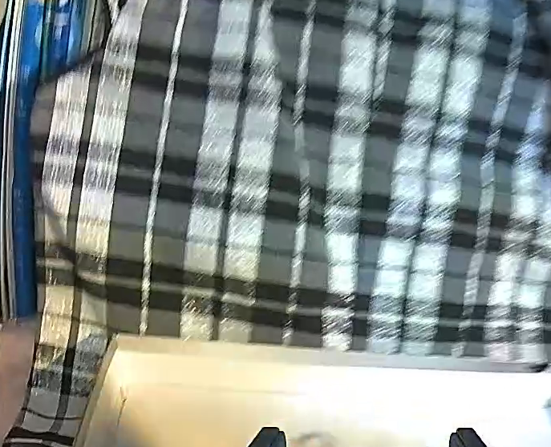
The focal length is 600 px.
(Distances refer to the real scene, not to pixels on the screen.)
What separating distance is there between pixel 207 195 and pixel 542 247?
0.741 feet

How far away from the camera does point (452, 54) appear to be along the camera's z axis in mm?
357

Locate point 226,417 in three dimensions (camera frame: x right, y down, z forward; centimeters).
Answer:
(-2.9, 10.5, 31.7)

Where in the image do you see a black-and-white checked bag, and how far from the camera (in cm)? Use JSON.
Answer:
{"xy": [309, 138], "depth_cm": 35.3}

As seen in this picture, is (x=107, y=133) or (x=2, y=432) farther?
(x=107, y=133)

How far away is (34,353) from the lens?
0.333m

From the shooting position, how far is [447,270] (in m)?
0.369

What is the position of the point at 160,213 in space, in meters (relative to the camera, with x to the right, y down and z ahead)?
(-0.066, -0.007, 0.338)

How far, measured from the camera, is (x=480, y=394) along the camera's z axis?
34.6 centimetres

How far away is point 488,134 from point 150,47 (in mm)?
217

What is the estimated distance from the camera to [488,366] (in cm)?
35.0

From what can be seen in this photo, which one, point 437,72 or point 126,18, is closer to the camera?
point 126,18

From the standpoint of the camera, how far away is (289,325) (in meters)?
0.346

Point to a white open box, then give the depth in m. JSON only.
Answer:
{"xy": [294, 371], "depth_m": 0.334}

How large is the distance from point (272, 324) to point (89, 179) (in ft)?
0.442

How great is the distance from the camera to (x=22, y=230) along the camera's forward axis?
0.385 metres

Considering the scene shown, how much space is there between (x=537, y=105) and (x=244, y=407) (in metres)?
0.268

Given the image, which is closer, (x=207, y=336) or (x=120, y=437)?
(x=120, y=437)

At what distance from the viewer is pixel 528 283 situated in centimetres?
38.4
